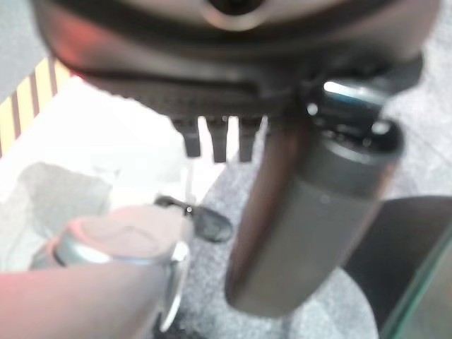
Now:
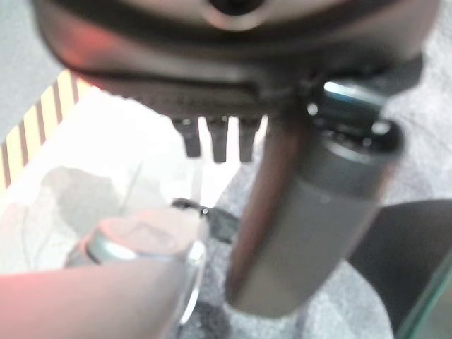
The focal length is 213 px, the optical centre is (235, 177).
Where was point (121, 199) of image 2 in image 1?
[101, 197]
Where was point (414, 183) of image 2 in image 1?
[399, 183]
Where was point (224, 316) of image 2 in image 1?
[208, 317]
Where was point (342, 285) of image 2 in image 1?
[329, 284]
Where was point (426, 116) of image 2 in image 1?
[411, 116]
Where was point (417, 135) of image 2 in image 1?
hidden
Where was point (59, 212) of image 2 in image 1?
[34, 209]
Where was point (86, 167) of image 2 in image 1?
[63, 162]
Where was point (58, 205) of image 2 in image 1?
[32, 202]
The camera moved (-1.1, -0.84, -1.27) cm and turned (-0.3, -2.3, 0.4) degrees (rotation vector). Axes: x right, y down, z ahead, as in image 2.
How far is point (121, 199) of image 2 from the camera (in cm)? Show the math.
Same point in image 1: (101, 197)
Lens distortion: small
Corrected for the turn = (101, 197) rotated by (0.3, 2.3, -0.4) degrees = (113, 196)
Parallax in x = 113 - 121 = -8 px, too small to triangulate
Estimated depth: about 48.9 cm
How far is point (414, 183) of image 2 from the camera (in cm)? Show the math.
Same point in image 1: (399, 183)
Lens distortion: small
Corrected for the turn = (399, 183) rotated by (0.3, 2.3, -0.4) degrees = (413, 181)
Parallax in y = 181 - 183 = -2 px, too small to triangulate
Estimated depth: about 59.7 cm
